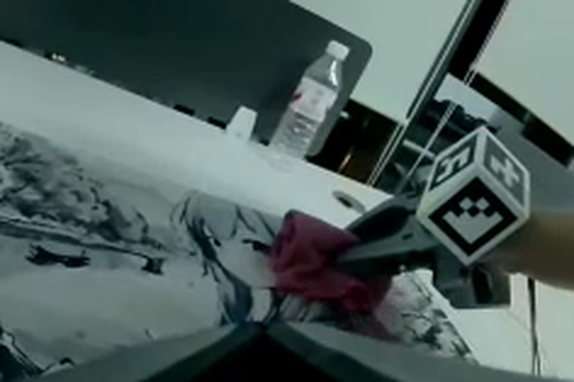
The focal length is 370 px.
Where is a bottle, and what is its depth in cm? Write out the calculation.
Location: (317, 98)
Endpoints: (285, 157), (343, 48)
Size in the image = √((343 − 285)² + (157 − 48)²) = 123 px
Real size ≈ 20.3 cm
Depth = focal length × real size ÷ size in the image = 370 × 20.3 ÷ 123 = 61.1 cm
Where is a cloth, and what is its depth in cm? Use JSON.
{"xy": [312, 259], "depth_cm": 36.0}
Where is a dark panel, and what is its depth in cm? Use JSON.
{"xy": [120, 6], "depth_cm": 55.5}
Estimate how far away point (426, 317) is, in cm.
39.4
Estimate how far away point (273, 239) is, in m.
0.412
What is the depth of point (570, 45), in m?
0.973
